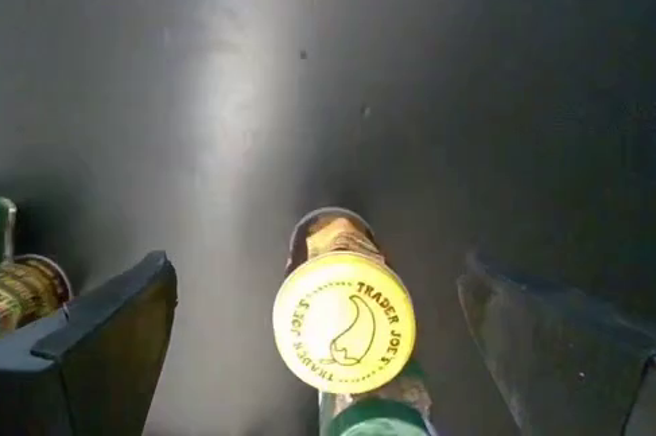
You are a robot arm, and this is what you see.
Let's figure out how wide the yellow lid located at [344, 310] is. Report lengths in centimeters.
Looks like 4.5 cm.
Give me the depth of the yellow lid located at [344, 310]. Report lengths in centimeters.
It's roughly 13.6 cm from the lens.
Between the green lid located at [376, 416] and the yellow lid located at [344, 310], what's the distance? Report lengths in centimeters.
Roughly 4.4 cm.
